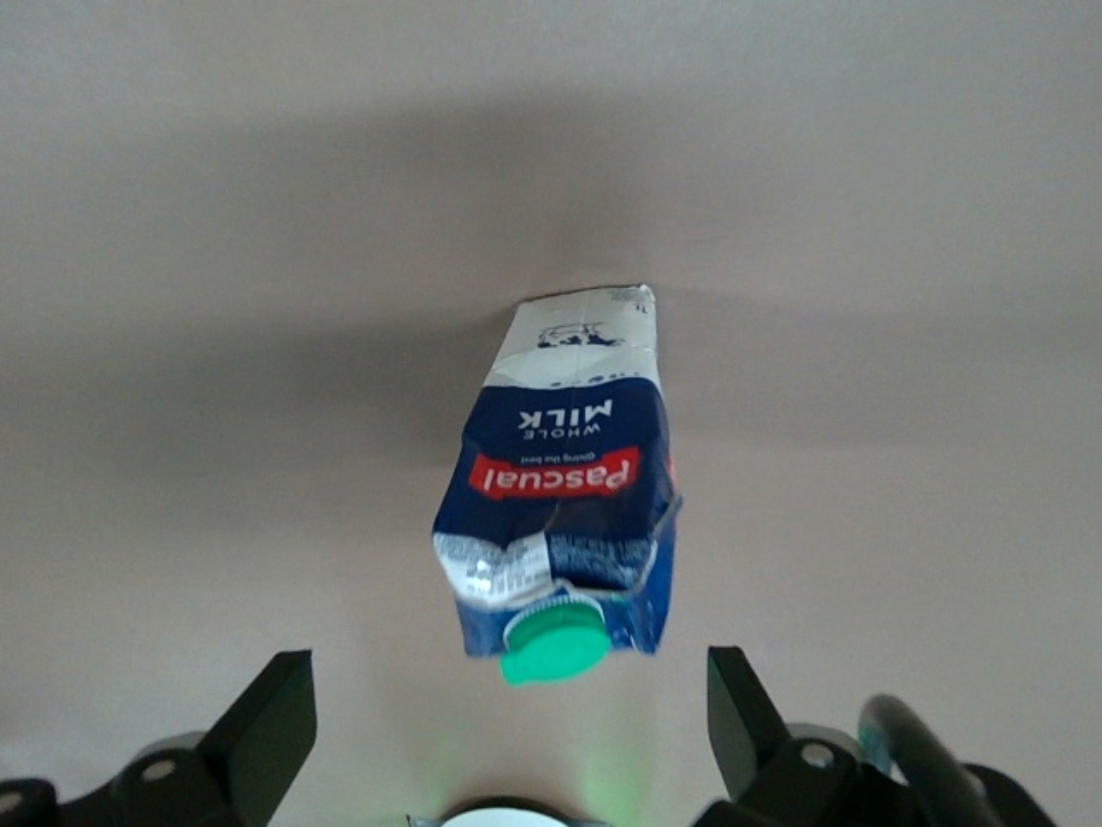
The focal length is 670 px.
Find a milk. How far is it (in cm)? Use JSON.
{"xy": [560, 498], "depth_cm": 20.7}
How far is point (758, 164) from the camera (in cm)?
32.4
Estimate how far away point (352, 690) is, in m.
0.531
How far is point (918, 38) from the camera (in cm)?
29.4
